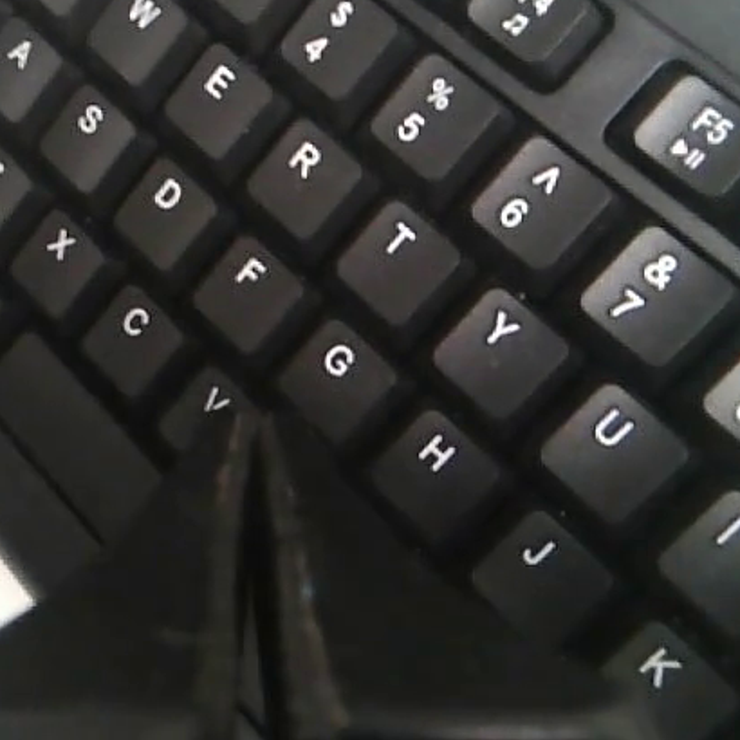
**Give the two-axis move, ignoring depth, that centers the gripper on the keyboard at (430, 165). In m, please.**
Lining the jaws up with the keyboard at (430, 165) requires a translation of 0.026 m right and 0.043 m up.

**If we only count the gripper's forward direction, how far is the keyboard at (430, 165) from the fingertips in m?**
The approach-axis offset between the TCP and the keyboard at (430, 165) is 0.027 m.

